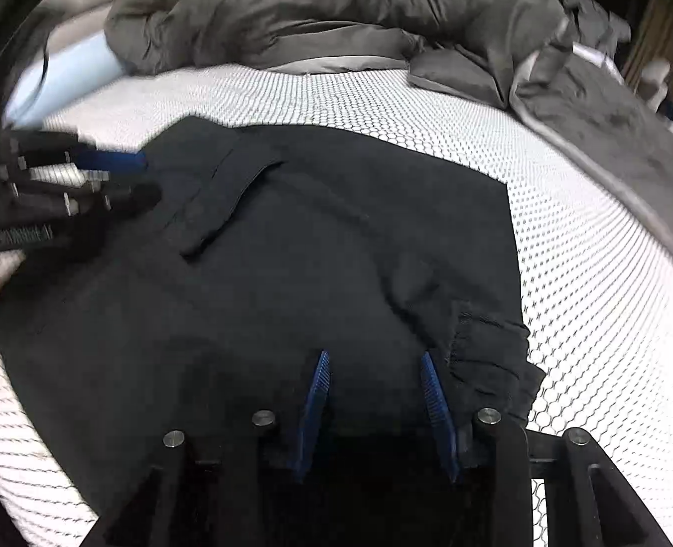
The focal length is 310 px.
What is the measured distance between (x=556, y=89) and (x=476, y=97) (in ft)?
0.639

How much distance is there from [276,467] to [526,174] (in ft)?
1.191

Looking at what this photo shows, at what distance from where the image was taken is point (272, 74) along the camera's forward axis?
46.0 cm

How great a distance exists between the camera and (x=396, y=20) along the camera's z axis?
458mm

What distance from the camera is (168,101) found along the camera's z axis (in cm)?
39.1

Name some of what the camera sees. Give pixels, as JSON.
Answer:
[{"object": "light blue pillow", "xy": [62, 76]}, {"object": "pants", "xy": [336, 241]}, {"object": "gathered elastic cuff", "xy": [490, 360]}]

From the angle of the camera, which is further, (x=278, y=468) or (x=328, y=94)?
(x=328, y=94)

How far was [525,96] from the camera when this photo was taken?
402 mm

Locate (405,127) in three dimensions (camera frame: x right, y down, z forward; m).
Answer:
(0.079, -0.176, 0.333)

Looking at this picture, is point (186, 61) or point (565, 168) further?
point (186, 61)

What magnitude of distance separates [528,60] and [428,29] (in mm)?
210

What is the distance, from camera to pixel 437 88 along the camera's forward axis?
0.440m

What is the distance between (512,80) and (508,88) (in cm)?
2.2

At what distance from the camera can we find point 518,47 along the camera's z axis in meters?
0.377

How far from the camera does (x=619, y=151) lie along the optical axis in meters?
0.321

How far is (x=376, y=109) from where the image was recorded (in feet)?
1.189

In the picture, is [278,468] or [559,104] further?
[559,104]

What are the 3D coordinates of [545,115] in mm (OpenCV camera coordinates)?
(340, -272, 376)
